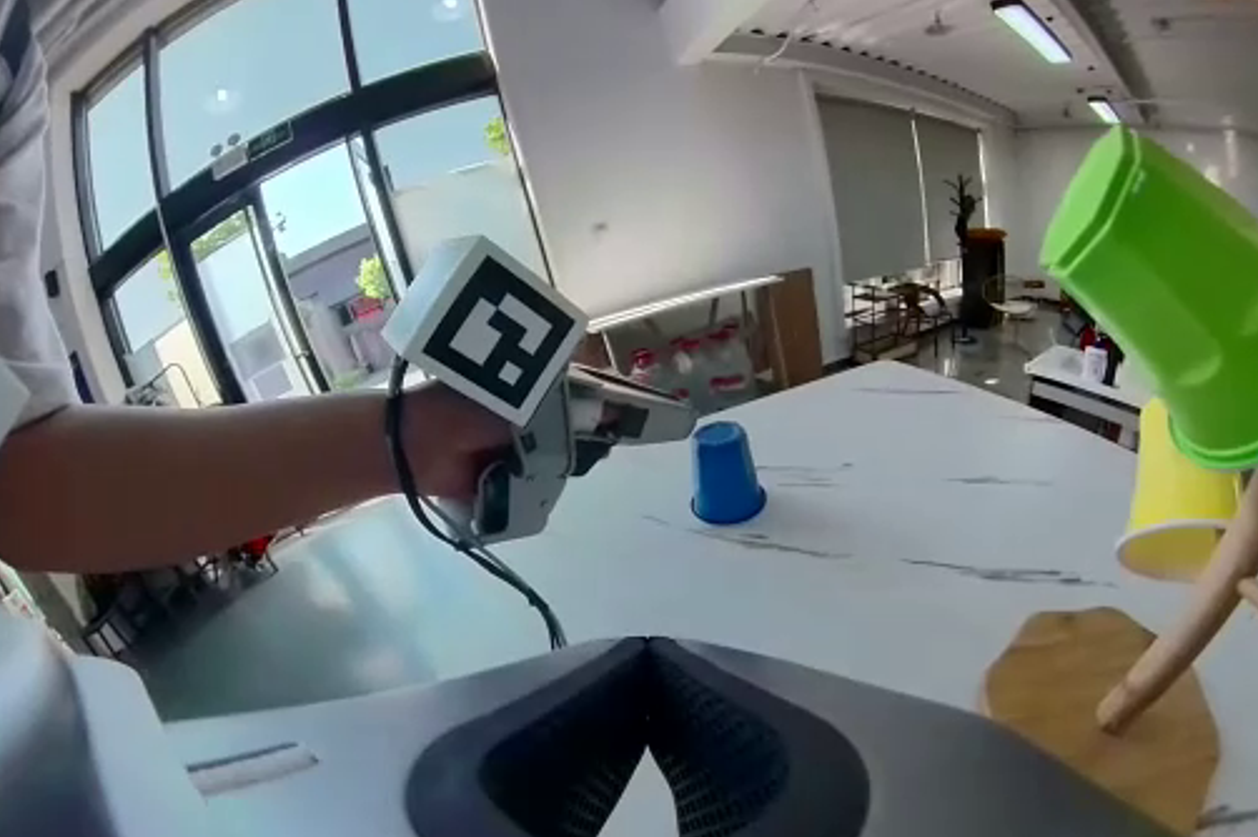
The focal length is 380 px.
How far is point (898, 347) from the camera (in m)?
3.268
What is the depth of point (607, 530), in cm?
37.7
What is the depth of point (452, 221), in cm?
220.2
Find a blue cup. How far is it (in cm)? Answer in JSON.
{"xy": [725, 472], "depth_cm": 32.6}
